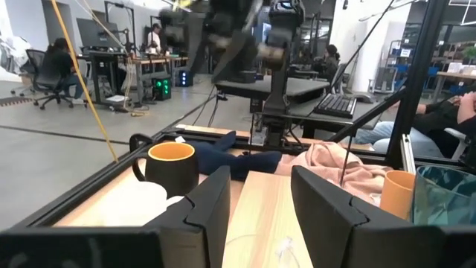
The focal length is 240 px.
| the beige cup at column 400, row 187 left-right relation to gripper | right |
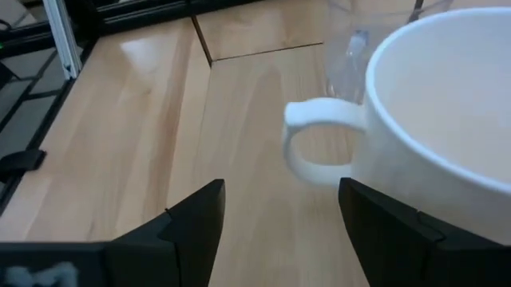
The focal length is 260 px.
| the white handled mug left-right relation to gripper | right |
